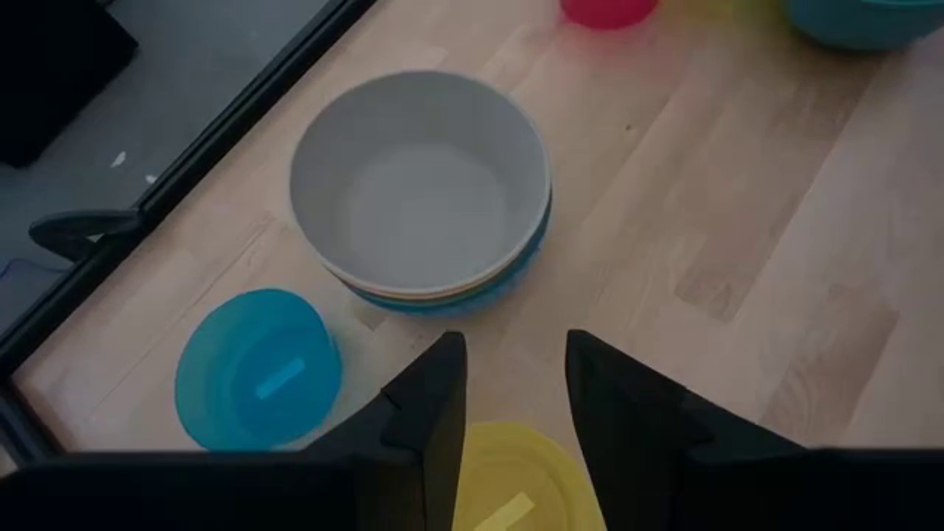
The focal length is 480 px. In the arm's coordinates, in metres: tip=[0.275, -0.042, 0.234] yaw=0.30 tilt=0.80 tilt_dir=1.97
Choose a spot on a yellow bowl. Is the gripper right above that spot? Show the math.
Yellow bowl: pixel (508, 475)
Spot straight below the gripper: (531, 449)
Gap right in the picture ~ -0.016 m
Gap up in the picture ~ -0.016 m
Picture right, in the arm's axes = (cos(yaw), sin(yaw)) = (cos(0.30), sin(0.30)) = (0.955, 0.296)
Picture up, in the arm's axes = (-sin(yaw), cos(yaw)) = (-0.296, 0.955)
Move = gap right * picture right + gap up * picture up = -0.016 * (0.955, 0.296) + (-0.016) * (-0.296, 0.955) = (-0.011, -0.020) m
Target = tip + move = (0.275, -0.042) + (-0.011, -0.020) = (0.264, -0.062) m
Length of the move = sqrt((-0.011)**2 + (-0.020)**2) = 0.023 m
Lined up (within 0.02 m)? 0.023 >= 0.02, so no
